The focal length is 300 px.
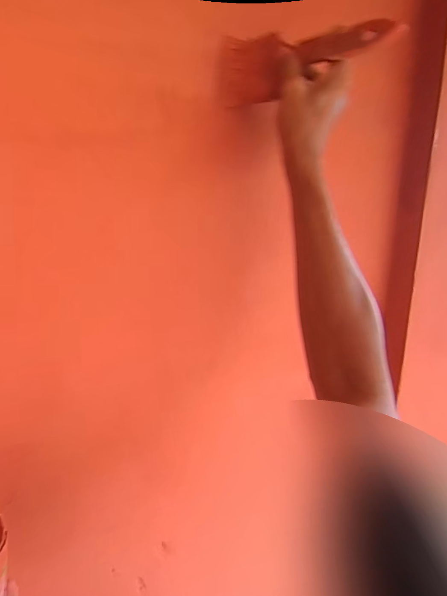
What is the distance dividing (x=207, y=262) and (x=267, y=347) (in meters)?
0.139

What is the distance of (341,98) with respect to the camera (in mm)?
301

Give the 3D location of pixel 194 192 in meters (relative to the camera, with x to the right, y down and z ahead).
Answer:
(-0.038, -0.139, 0.399)

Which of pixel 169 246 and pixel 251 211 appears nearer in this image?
pixel 251 211

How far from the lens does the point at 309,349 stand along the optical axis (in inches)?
12.96

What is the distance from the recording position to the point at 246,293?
38.8 centimetres

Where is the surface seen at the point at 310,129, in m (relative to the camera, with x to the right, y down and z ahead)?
(0.085, -0.166, 0.298)

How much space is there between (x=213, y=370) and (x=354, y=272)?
23.3 cm

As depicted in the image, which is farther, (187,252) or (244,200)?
(187,252)

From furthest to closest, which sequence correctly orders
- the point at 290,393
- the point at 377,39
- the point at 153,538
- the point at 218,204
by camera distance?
the point at 153,538 → the point at 218,204 → the point at 290,393 → the point at 377,39

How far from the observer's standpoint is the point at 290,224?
34.1 cm

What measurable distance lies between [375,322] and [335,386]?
0.076 metres

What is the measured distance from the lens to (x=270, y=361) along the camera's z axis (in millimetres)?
373

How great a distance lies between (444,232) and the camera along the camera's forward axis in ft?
1.399

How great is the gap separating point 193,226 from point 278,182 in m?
0.127

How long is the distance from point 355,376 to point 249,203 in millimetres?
229

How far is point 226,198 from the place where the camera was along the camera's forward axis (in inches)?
15.22

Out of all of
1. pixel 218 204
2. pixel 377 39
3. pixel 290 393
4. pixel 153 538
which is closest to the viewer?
pixel 377 39

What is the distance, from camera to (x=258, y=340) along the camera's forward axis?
0.381 metres

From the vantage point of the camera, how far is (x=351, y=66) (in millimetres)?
287

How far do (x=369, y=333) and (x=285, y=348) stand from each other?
0.320 ft

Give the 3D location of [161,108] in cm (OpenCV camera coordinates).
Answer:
(-7.5, -23.1, 36.9)
